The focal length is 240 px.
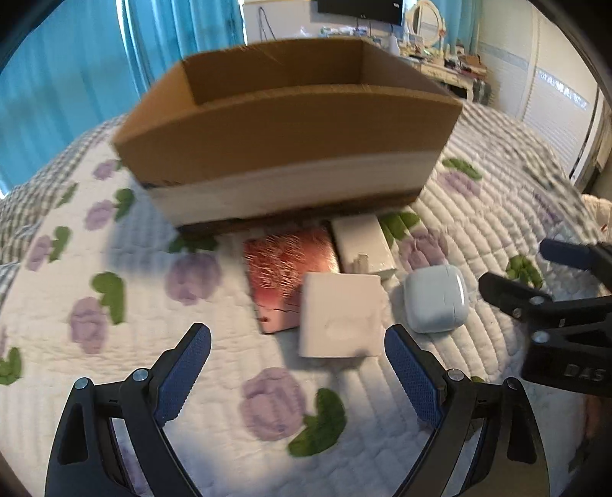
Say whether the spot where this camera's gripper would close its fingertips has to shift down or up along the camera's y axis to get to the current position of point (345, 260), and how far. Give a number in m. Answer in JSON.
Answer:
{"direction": "up", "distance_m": 0.036}

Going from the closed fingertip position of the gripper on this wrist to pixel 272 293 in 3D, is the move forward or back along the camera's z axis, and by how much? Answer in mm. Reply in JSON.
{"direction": "forward", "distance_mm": 32}

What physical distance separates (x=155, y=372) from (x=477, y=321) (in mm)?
200

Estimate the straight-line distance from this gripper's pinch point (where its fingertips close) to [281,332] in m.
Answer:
0.028

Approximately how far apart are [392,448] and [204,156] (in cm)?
20.5

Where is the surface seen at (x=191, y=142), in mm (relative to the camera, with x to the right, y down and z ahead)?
(-55, -62, 102)

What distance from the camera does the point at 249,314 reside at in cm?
15.8

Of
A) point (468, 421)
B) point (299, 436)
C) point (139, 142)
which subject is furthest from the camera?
point (299, 436)

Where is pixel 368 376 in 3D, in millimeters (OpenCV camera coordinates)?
(47, 74, 135)

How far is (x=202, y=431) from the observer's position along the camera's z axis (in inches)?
4.31

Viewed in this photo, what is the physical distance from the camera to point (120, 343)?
0.412 ft

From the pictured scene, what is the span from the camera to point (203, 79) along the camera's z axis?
19.5 centimetres

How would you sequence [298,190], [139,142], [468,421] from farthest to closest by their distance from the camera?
1. [298,190]
2. [139,142]
3. [468,421]

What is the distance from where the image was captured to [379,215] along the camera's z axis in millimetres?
197

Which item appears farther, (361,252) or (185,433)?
(361,252)

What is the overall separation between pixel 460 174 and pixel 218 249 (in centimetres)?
26.1

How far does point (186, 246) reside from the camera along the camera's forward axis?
181 millimetres

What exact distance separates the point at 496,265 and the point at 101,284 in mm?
327

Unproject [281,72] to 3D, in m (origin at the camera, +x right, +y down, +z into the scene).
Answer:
(-0.018, -0.225, 0.212)

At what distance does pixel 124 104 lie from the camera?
3.494 ft

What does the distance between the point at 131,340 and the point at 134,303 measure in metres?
0.029

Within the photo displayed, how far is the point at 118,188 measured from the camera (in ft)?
0.659

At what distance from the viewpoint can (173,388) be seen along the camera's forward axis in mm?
68

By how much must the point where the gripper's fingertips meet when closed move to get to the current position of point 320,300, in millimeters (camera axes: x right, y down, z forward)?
(14, -13, 1)

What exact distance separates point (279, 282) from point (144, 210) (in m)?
0.155

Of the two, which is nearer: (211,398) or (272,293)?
(211,398)

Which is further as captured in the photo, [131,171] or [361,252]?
[361,252]
